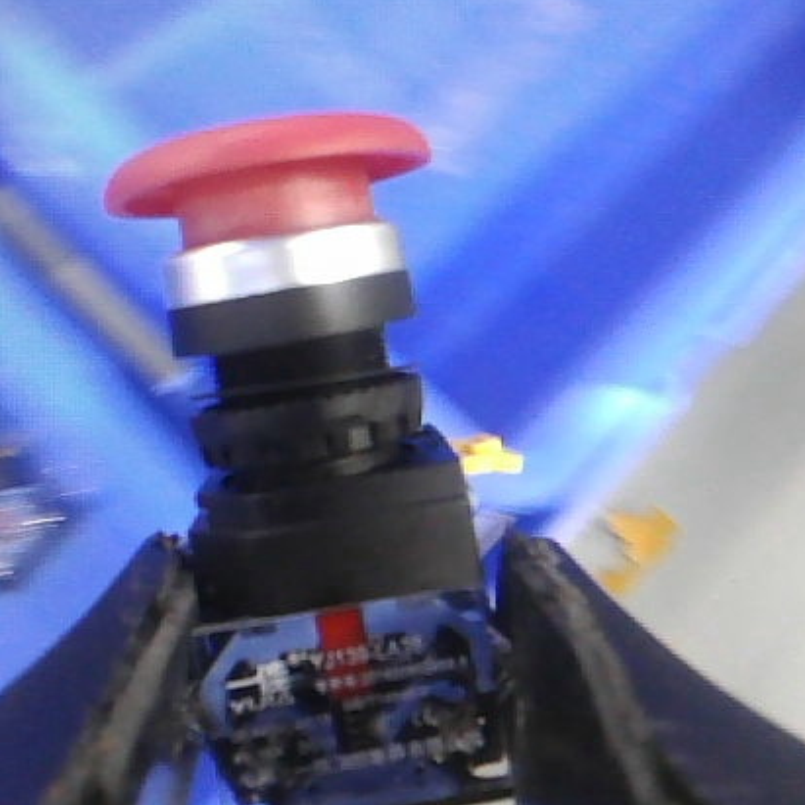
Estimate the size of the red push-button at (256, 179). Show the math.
True size ≈ 3.8 cm
Edge pixels: (107, 202), (430, 154)
Apparent size = √((430 - 107)² + (202 - 154)²) = 327 px
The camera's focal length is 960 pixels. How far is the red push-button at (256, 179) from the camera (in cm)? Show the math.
Distance = focal length · true size / apparent size = 960 · 3.8 / 327 = 11.2 cm
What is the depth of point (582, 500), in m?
0.24
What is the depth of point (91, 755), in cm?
7.4
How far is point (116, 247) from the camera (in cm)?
26.0
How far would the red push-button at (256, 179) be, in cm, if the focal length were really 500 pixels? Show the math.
Distance = focal length · true size / apparent size = 500 · 3.8 / 327 = 5.8 cm
